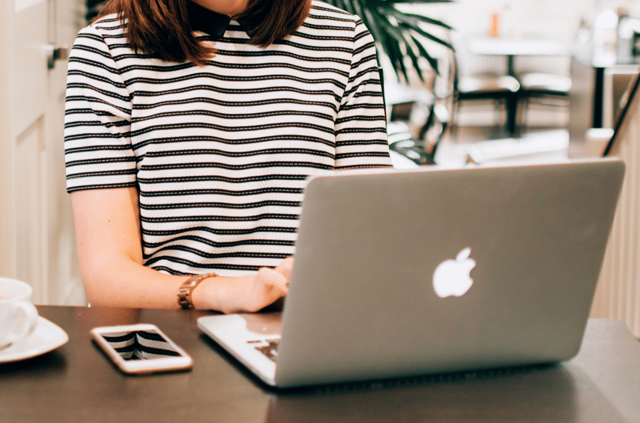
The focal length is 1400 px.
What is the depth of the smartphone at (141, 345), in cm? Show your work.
Opposite edges: (90, 330), (192, 363)
Actual span parallel to the image plane ≈ 10.5 cm
Apparent span = √((192 − 90)² + (363 − 330)²) = 107 px
Depth = focal length × actual span ÷ apparent span = 1400 × 10.5 ÷ 107 = 137.4 cm
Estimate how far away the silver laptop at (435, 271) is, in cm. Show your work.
Opposite edges: (197, 319), (594, 292)
Actual span parallel to the image plane ≈ 36.6 cm
Apparent span = √((594 − 197)² + (319 − 292)²) = 398 px
Depth = focal length × actual span ÷ apparent span = 1400 × 36.6 ÷ 398 = 128.7 cm
